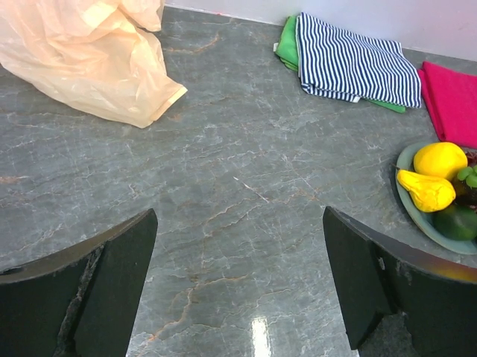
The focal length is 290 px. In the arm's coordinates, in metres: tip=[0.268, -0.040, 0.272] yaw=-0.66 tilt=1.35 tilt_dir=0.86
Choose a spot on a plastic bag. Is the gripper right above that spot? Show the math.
Plastic bag: pixel (83, 51)
Going straight down, the gripper lands at: (193, 283)
Gap right in the image: about -0.178 m
Gap up in the image: about 0.282 m
Image right, in the arm's axes = (cos(yaw), sin(yaw)) = (cos(-0.66), sin(-0.66)) = (0.790, -0.613)
Image up, in the arm's axes = (-sin(yaw), cos(yaw)) = (0.613, 0.790)
Move = gap right * image right + gap up * image up = -0.178 * (0.790, -0.613) + 0.282 * (0.613, 0.790) = (0.032, 0.332) m
New position = tip + move = (0.268, -0.040) + (0.032, 0.332) = (0.300, 0.292) m
Length of the move = sqrt(0.032^2 + 0.332^2) = 0.334 m
Lined up (within 0.02 m)? 0.334 >= 0.02, so no
